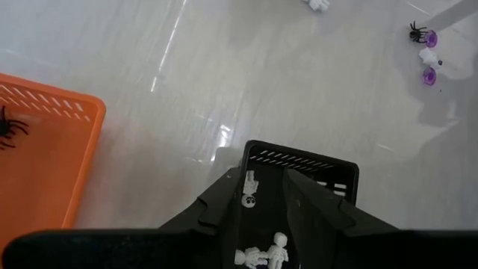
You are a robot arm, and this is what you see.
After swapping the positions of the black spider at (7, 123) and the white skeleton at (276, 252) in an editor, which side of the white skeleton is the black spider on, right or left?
Right.
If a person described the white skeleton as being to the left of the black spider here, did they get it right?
No.
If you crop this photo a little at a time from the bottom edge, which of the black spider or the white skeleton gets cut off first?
The white skeleton.
